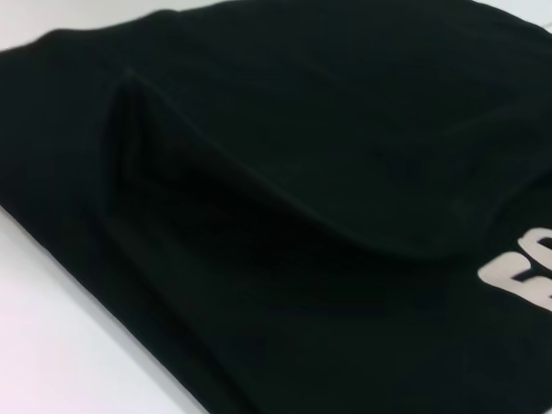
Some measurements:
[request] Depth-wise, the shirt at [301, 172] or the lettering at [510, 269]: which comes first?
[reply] the lettering
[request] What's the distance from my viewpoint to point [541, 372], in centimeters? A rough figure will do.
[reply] around 24cm
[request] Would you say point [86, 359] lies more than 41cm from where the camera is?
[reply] no
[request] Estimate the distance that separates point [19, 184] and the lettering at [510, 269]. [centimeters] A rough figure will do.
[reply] around 26cm
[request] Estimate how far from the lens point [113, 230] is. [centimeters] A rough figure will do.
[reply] around 28cm
